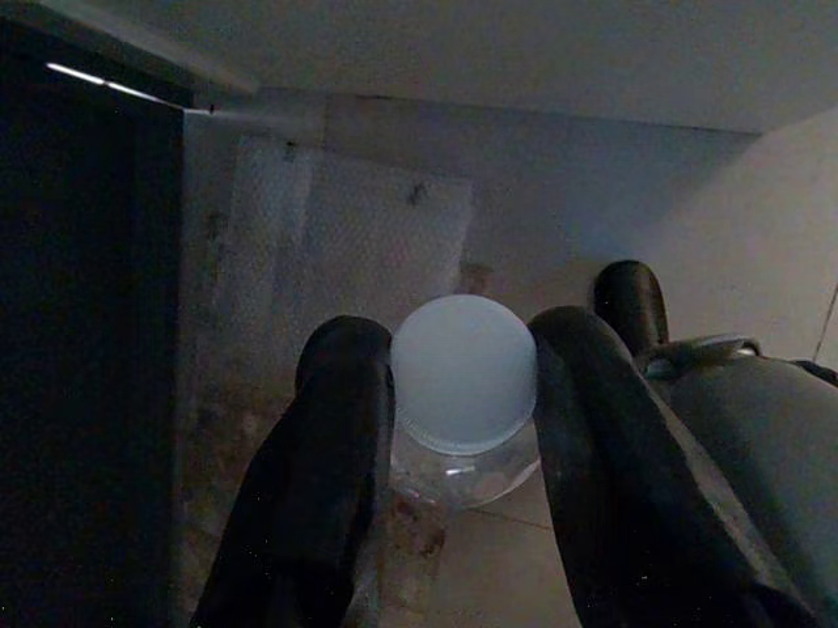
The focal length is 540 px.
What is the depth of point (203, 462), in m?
0.796
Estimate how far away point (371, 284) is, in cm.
66.6
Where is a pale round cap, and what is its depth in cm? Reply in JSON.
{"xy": [465, 372], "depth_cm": 9.6}
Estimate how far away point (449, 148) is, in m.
0.619
